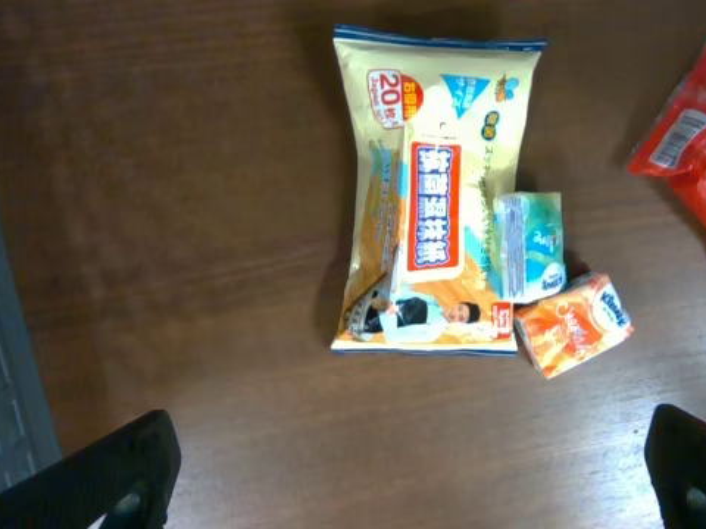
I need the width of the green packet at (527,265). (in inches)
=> 1.9in
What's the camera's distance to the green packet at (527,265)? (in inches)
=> It's roughly 12.5in from the lens.
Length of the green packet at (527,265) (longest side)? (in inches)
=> That's around 2.8in.
